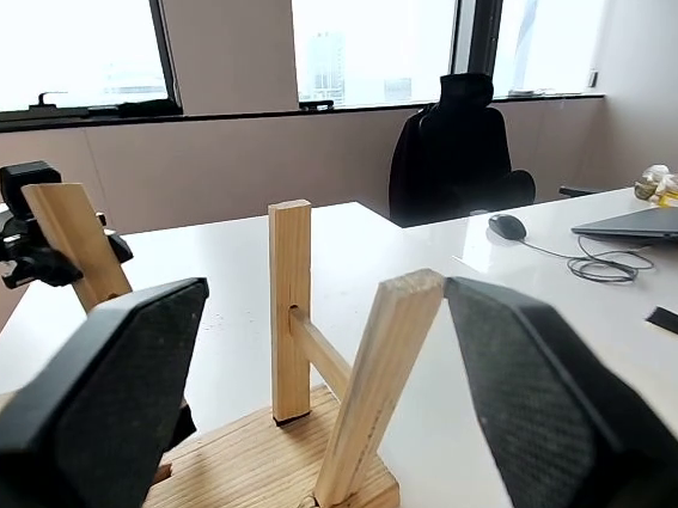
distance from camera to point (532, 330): 6.8 centimeters
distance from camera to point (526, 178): 151.8 centimeters
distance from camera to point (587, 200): 103.8 centimeters
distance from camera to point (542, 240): 79.4 centimeters
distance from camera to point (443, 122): 149.3 centimeters
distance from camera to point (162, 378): 7.8 centimeters
